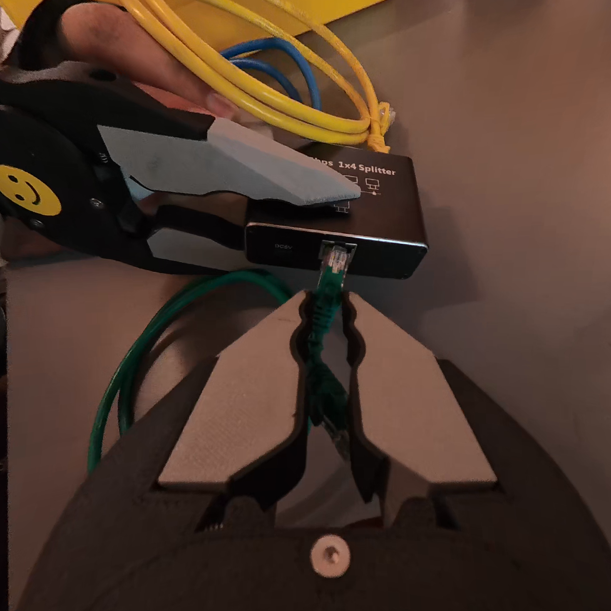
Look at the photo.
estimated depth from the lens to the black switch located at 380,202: 6 in
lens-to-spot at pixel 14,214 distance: 7 in
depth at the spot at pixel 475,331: 7 in
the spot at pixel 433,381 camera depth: 3 in
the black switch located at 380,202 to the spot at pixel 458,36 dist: 8 in
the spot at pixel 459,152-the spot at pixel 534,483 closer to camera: The spot at pixel 534,483
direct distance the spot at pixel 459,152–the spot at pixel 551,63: 4 in
